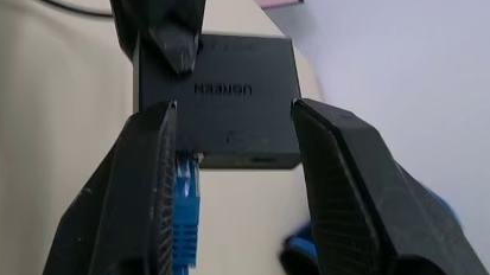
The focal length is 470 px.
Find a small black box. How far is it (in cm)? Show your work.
Pixel: (237, 96)
Endpoints: (217, 34), (217, 167)
Size in the image = 167 - 34 = 133 px
Physical size ~ 4.1 cm
Distance from the camera = focal length * physical size / size in the image = 470 * 4.1 / 133 = 14.5 cm
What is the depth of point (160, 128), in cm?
8.1
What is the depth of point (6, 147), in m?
0.232
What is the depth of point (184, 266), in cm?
11.4
